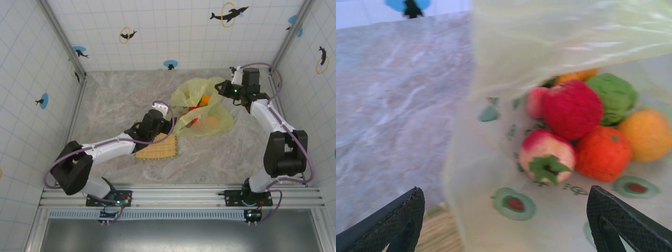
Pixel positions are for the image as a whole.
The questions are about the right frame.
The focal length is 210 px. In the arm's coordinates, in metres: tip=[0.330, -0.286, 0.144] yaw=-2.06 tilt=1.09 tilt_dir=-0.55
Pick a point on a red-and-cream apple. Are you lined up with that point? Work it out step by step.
Red-and-cream apple: at (547, 156)
Where the gripper would land if it went straight down: (491, 235)
Gap right in the image ≈ 0.054 m
Gap up in the image ≈ 0.068 m
Image right, in the arm's axes = (cos(yaw), sin(yaw)) = (cos(-2.06), sin(-2.06)) = (-0.470, -0.883)
Image up, in the arm's axes = (-sin(yaw), cos(yaw)) = (0.883, -0.470)
Move = gap right × image right + gap up × image up = 0.054 × (-0.470, -0.883) + 0.068 × (0.883, -0.470) = (0.035, -0.080) m
Goal = tip + move = (0.330, -0.286) + (0.035, -0.080) = (0.365, -0.366) m
Distance to move = √(0.035² + (-0.080)²) = 0.087 m
Lined up (within 0.02 m)? 0.087 ≥ 0.02, so no
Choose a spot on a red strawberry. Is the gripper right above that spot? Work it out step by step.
Red strawberry: at (572, 108)
Where the gripper would land if it went straight down: (491, 235)
Gap right in the image ≈ 0.079 m
Gap up in the image ≈ 0.112 m
Image right, in the arm's axes = (cos(yaw), sin(yaw)) = (cos(-2.06), sin(-2.06)) = (-0.470, -0.883)
Image up, in the arm's axes = (-sin(yaw), cos(yaw)) = (0.883, -0.470)
Move = gap right × image right + gap up × image up = 0.079 × (-0.470, -0.883) + 0.112 × (0.883, -0.470) = (0.062, -0.122) m
Goal = tip + move = (0.330, -0.286) + (0.062, -0.122) = (0.392, -0.408) m
Distance to move = √(0.062² + (-0.122)²) = 0.137 m
Lined up (within 0.02 m)? 0.137 ≥ 0.02, so no
